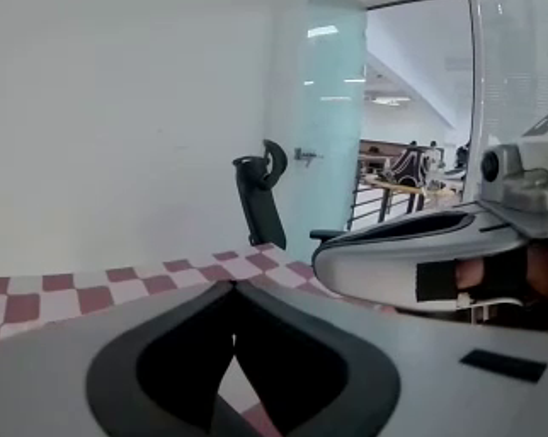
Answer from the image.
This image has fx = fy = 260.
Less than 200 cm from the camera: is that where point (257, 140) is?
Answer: yes
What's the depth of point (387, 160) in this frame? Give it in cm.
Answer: Somewhere near 283.8 cm.
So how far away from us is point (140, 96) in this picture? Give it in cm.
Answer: The depth is 88.0 cm.
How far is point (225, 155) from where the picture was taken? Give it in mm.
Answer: Roughly 1290 mm from the viewpoint.
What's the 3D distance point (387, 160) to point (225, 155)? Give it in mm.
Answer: It comes to 2215 mm.
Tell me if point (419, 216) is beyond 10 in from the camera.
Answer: no
